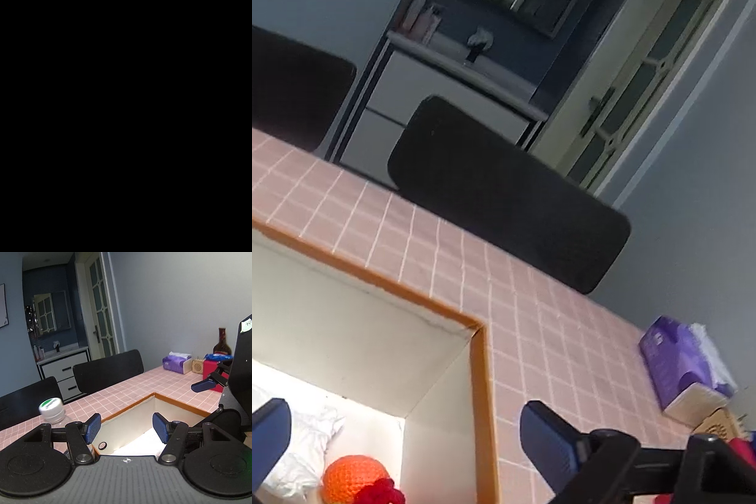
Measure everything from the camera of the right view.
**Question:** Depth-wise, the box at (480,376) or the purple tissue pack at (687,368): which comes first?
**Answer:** the box

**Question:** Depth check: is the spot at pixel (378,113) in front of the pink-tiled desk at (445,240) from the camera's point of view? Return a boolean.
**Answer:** False

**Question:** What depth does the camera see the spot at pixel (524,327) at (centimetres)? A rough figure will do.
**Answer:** I'd estimate 56 centimetres.

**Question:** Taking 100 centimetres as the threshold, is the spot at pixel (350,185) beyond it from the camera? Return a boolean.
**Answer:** False

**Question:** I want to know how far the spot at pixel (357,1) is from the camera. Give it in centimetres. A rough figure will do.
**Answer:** About 161 centimetres.

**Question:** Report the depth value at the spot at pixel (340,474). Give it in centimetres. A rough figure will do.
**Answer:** 22 centimetres from the camera.

